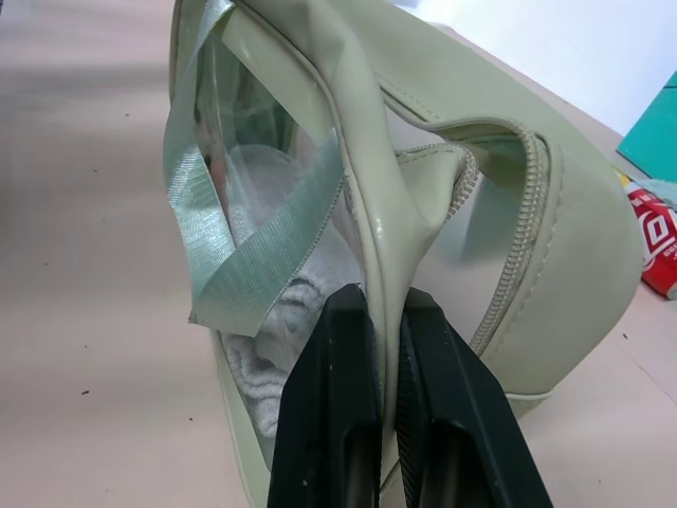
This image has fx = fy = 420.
What is the depth value of the surface at (29, 431)?
a. 0.119m b. 0.171m
b

From where this photo was taken, how far away is the surface at (453, 148)?
a. 0.091m b. 0.050m
a

The surface at (401, 419) closer than 0.2m to the lens?
a. No b. Yes
b

The surface at (99, 489) and the surface at (553, 113): which is further from the camera?
a. the surface at (99, 489) b. the surface at (553, 113)
a

what depth is the surface at (244, 140) at
a. 0.096m b. 0.191m
b

